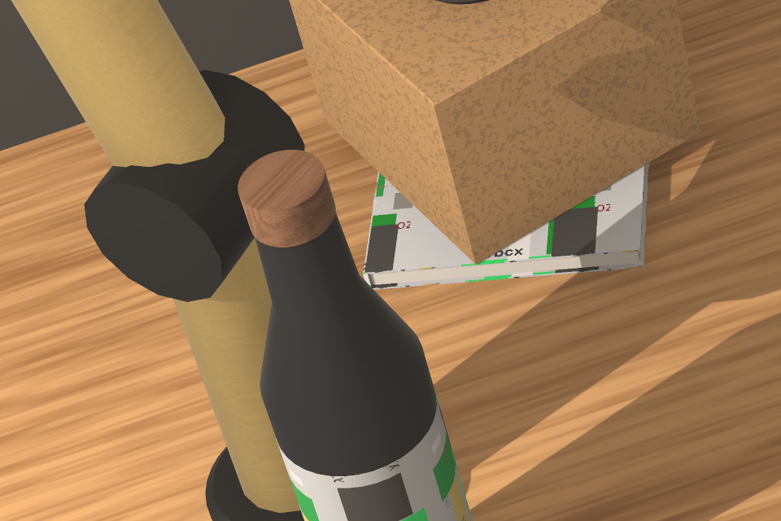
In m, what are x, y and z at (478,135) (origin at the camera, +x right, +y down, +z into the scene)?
(0.037, -0.052, 1.222)

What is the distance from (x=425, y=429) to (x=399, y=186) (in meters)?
0.27

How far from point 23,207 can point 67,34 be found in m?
0.38

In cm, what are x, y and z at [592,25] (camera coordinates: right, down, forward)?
(8.4, -9.8, 122.3)

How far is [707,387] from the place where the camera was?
1197mm

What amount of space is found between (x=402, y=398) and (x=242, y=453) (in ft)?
0.39

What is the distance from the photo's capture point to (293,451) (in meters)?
1.05

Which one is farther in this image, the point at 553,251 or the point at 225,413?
the point at 553,251

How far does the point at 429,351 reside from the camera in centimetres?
124.5

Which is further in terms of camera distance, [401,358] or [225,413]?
[225,413]

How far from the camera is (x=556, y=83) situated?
123.0cm

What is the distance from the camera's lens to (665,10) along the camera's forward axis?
124.1 cm

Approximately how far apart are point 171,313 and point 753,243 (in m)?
0.26

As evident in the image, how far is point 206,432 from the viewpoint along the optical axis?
1238 millimetres

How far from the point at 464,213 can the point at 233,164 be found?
8.78 inches

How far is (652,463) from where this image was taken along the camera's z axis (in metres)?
1.17

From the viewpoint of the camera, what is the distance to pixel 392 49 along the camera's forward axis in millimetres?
1231

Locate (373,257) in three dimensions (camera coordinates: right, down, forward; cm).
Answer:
(-0.7, -0.1, 127.9)

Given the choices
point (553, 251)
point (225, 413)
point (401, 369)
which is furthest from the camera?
point (553, 251)

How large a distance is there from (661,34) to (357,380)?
0.29 meters

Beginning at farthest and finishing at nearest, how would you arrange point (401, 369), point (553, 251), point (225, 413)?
point (553, 251) → point (225, 413) → point (401, 369)

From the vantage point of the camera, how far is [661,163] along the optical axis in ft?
4.26

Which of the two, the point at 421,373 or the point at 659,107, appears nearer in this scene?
the point at 421,373
